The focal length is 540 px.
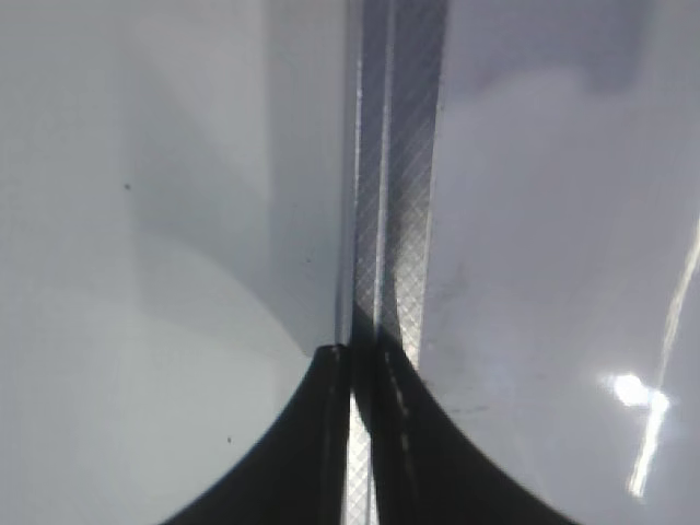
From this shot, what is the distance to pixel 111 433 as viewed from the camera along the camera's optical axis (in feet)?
0.416

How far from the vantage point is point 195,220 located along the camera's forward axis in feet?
0.360

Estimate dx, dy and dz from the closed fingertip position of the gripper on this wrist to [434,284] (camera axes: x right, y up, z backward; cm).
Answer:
(1.8, 2.2, -0.6)

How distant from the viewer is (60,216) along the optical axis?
106mm

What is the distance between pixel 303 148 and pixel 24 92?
2.00 inches

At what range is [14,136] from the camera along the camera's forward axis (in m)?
0.100

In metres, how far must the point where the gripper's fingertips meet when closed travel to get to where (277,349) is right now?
0.021

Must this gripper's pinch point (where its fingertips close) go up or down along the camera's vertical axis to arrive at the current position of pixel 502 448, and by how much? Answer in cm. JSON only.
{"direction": "down", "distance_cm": 2.3}

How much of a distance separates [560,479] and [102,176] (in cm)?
14.0

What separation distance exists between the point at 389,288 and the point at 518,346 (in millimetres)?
40

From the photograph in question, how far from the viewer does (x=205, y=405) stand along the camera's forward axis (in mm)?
127

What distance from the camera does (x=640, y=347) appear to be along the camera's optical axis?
141mm

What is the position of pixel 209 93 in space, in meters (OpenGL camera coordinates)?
(-0.026, 0.028, -0.101)

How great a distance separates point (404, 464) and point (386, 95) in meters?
0.068

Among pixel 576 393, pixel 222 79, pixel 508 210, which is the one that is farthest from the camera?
pixel 576 393

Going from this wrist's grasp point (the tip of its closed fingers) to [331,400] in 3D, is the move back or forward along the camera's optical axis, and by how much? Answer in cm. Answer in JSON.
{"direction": "back", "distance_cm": 2.8}

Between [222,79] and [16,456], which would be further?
[16,456]

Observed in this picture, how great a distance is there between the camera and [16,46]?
0.094 metres

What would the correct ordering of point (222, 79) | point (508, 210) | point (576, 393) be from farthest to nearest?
point (576, 393), point (508, 210), point (222, 79)

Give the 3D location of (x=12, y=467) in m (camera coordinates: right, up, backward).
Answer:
(-0.079, -0.052, -0.126)

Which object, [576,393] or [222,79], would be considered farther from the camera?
[576,393]

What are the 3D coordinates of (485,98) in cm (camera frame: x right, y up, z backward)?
(2.8, 3.0, -11.0)

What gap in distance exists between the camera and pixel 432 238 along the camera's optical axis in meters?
0.121

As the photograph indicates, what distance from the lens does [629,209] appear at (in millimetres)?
124

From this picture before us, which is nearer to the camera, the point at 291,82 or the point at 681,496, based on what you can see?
the point at 291,82

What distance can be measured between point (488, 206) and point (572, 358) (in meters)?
0.050

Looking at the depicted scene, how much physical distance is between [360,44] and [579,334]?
3.53 inches
